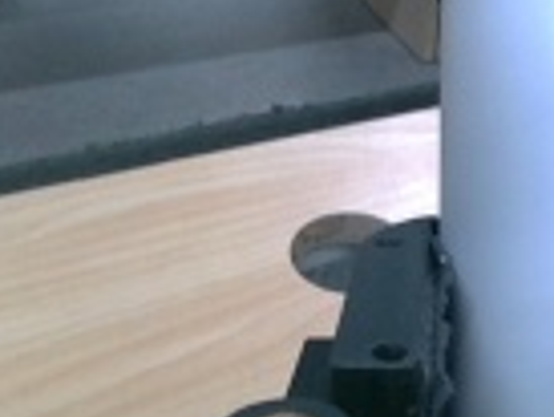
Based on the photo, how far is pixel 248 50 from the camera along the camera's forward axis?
166.0 cm

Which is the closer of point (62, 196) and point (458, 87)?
point (458, 87)

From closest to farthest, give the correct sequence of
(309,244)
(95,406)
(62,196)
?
(95,406)
(309,244)
(62,196)

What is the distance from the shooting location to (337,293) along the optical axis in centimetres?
34.4

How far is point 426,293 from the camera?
86 millimetres

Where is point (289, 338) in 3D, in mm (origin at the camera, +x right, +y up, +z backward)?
(6, -48, -328)

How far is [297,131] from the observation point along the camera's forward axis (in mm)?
1466

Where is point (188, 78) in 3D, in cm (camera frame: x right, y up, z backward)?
(-14.4, 22.2, -158.5)

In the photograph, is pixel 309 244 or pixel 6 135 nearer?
pixel 309 244

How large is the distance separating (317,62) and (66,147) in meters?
0.47

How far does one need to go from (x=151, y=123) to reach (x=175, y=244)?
113.6cm

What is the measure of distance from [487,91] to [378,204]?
0.30 meters

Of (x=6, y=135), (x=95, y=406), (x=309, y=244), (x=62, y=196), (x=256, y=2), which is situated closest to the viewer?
(x=95, y=406)

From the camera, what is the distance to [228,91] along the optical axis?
1555mm

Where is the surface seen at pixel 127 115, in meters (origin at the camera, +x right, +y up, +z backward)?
(-0.231, 0.149, -1.499)

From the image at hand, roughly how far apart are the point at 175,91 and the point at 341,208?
1201 millimetres

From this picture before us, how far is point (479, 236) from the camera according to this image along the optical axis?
0.09 meters

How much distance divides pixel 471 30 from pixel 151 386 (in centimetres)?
24.3

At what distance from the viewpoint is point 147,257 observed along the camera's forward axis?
1.194 ft

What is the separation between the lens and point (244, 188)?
15.68 inches

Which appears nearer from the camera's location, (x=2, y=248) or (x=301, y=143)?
(x=2, y=248)

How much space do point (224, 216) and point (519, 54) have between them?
298 mm

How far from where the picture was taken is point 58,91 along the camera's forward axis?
155.6 centimetres
